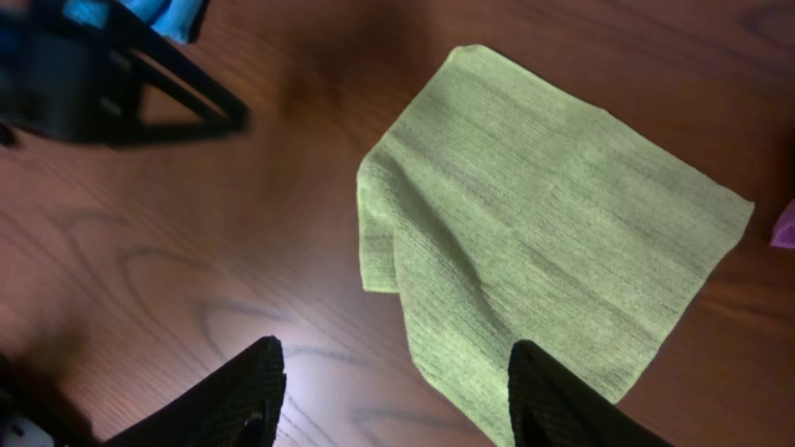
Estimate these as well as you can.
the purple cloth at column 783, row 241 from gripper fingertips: 0.391 m
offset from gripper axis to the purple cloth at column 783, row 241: right: 0.314 m, then down: 0.078 m
